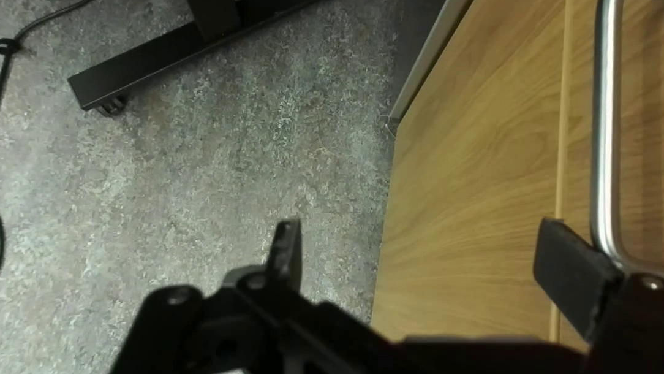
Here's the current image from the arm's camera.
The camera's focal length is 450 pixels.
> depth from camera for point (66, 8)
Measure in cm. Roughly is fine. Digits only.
96
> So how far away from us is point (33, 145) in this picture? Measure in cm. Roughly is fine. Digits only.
90
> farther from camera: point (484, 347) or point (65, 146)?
point (65, 146)
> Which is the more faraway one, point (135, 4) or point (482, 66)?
point (135, 4)
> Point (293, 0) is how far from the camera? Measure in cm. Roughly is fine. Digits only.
92
